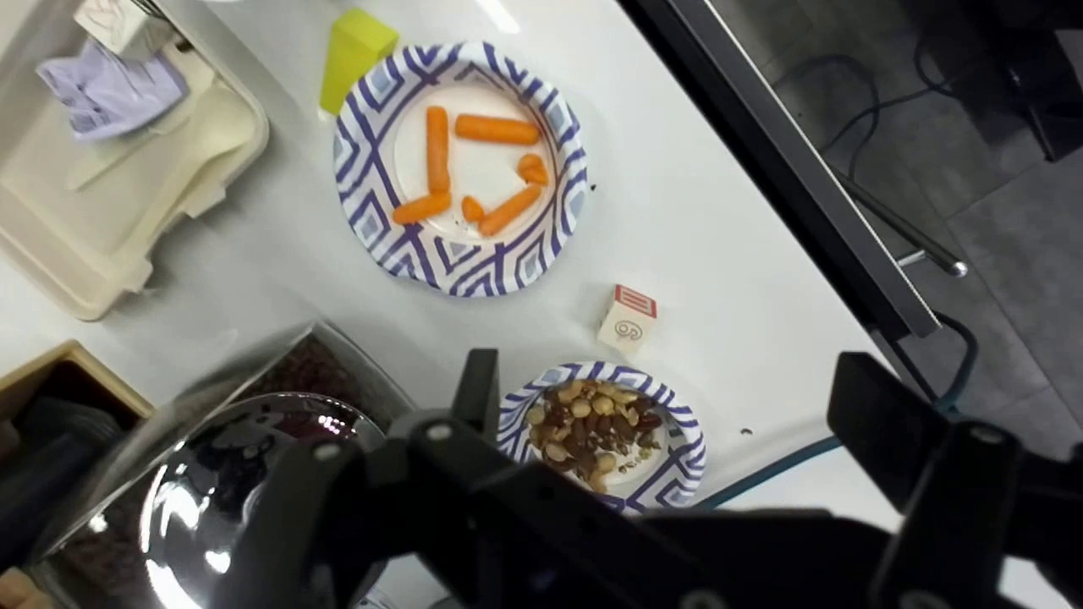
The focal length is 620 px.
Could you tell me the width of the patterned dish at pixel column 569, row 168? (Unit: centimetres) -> 14.8
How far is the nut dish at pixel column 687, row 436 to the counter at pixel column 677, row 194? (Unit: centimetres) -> 15.8
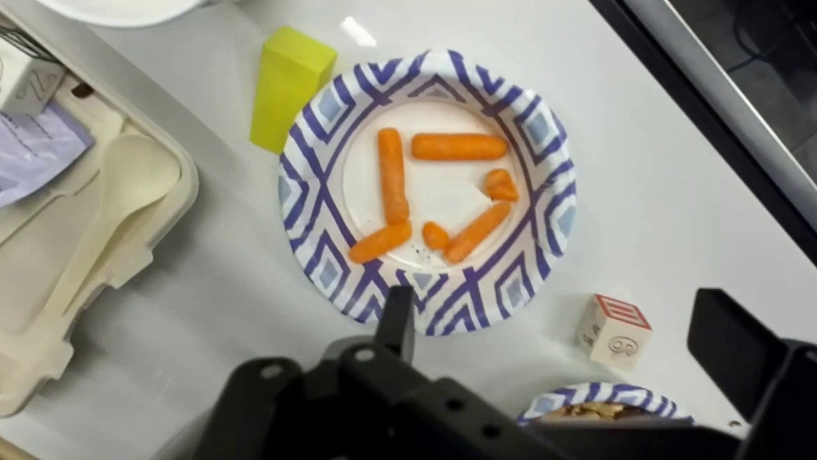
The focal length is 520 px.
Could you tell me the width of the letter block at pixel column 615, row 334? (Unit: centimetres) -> 3.9
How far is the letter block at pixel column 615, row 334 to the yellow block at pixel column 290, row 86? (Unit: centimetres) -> 22.1
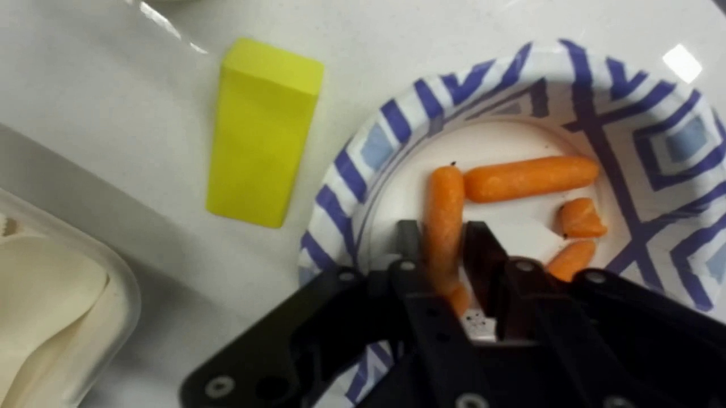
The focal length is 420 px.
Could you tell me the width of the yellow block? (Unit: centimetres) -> 3.0
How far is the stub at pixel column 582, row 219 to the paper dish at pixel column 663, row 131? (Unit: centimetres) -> 4.4
